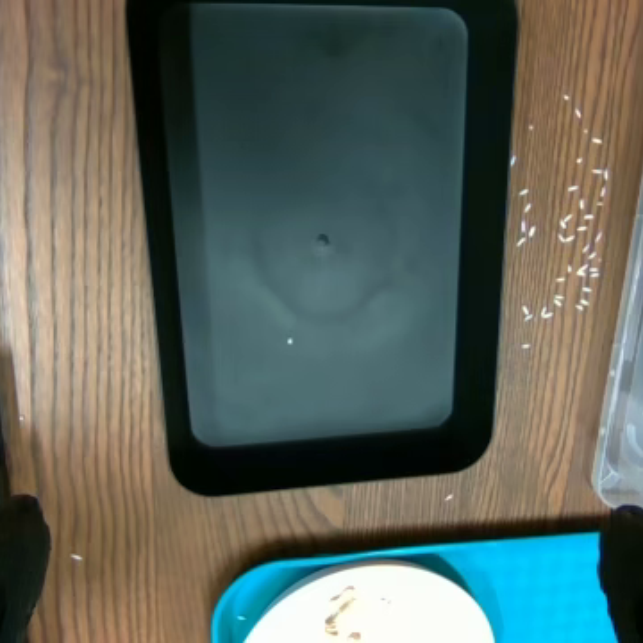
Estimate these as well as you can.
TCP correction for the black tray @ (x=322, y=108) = left 0.3 centimeters, then up 3.8 centimeters
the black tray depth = 31.6 centimeters
